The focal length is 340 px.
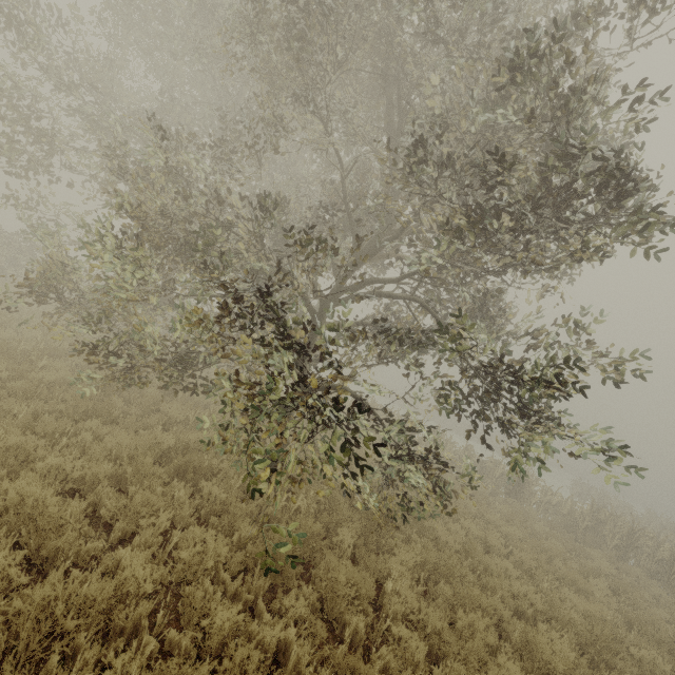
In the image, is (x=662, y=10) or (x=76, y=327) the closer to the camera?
(x=662, y=10)

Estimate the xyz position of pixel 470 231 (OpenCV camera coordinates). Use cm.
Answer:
(176, -140, 446)

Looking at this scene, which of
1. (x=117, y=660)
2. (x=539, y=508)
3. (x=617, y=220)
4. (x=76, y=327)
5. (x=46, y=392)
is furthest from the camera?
(x=539, y=508)

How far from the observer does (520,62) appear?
377 cm

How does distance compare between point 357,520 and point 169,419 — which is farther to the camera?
point 169,419

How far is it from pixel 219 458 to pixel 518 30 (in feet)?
30.0

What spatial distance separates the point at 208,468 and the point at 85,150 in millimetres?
9815

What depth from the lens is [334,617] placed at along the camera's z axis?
4.60m

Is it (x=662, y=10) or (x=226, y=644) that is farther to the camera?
(x=662, y=10)

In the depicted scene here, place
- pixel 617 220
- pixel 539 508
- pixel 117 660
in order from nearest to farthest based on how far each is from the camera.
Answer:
pixel 117 660 → pixel 617 220 → pixel 539 508

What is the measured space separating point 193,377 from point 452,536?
726cm

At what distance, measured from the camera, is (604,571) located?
10.4 m

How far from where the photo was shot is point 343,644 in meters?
4.36

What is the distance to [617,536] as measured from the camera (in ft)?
43.3

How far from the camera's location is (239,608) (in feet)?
12.6

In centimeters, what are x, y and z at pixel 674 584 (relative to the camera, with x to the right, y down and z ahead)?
(1137, 834, 1138)

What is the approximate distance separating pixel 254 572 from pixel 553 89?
7141mm

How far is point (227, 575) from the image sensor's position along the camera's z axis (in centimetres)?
437

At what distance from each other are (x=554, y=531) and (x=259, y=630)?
544 inches

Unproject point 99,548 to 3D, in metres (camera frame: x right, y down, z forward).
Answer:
(-2.96, 2.63, 4.20)

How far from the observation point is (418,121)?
5879mm

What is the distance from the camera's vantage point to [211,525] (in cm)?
551

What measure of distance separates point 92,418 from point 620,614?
13.4 meters
